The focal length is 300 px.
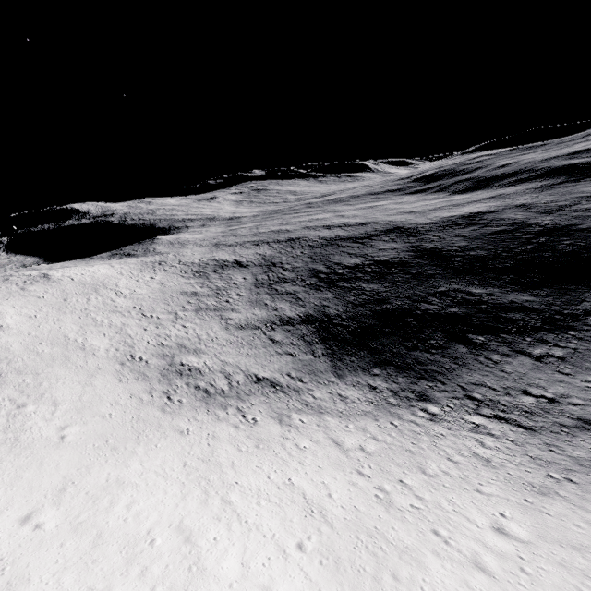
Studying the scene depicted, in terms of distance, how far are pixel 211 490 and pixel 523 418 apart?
25154 mm

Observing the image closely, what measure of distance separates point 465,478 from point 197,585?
57.5ft

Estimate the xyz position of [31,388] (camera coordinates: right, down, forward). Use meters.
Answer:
(-24.41, 8.59, 27.36)

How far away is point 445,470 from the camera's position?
21078 mm

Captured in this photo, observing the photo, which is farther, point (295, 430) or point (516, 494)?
point (295, 430)

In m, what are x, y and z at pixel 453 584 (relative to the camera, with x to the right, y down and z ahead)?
(7.07, 12.88, 13.19)

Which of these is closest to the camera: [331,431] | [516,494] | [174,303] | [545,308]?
[516,494]

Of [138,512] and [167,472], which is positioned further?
[167,472]

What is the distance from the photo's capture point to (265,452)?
78.7 ft

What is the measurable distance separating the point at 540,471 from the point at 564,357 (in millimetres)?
15042

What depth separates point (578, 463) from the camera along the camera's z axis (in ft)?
65.3

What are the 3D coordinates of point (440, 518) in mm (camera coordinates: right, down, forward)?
(8322, 12841, 17016)

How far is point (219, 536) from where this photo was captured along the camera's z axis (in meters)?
15.7

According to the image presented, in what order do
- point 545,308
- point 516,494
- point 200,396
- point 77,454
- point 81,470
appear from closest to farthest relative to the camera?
point 516,494 → point 81,470 → point 77,454 → point 200,396 → point 545,308

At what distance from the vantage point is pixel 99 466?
20719 mm

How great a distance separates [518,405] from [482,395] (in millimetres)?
2810

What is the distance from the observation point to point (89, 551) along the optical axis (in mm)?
14312

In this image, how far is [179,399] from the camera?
98.5 ft

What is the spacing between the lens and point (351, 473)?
21156mm

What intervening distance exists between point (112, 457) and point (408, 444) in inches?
901

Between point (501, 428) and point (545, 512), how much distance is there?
25.8 feet

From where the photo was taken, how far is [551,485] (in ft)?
61.7

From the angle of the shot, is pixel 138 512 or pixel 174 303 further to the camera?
pixel 174 303
